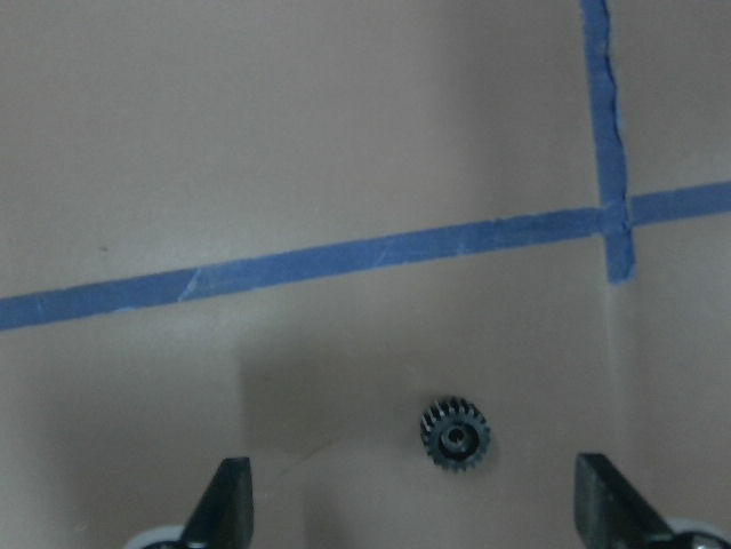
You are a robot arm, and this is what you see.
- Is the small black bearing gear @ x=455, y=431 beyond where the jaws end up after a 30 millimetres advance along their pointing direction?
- no
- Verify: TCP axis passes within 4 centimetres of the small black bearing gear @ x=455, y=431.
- yes
